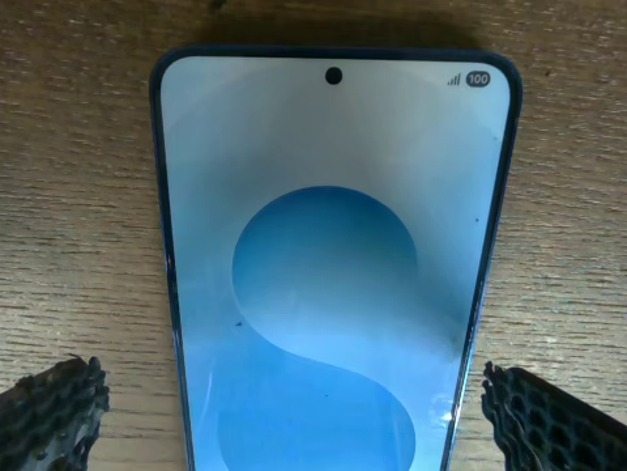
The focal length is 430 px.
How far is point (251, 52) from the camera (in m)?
0.09
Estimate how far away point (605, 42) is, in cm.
9.2
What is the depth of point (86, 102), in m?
0.10
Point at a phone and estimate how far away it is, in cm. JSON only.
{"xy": [333, 149], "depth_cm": 9.3}
